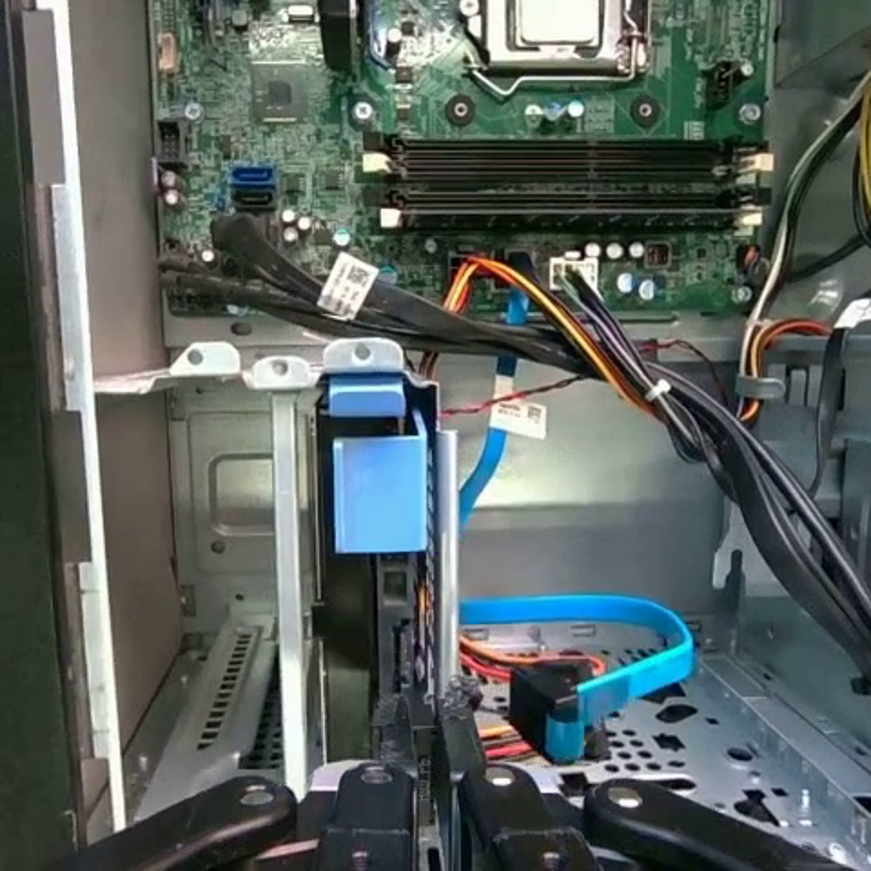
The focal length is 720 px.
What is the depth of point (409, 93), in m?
0.282
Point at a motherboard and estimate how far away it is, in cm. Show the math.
Pixel: (403, 135)
Edges: (156, 157), (770, 157)
Size in the image = 770 - 156 = 614 px
Real size: about 23.5 cm
Depth = focal length * real size / size in the image = 720 * 23.5 / 614 = 27.6 cm
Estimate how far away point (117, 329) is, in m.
0.232
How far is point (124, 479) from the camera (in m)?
0.246
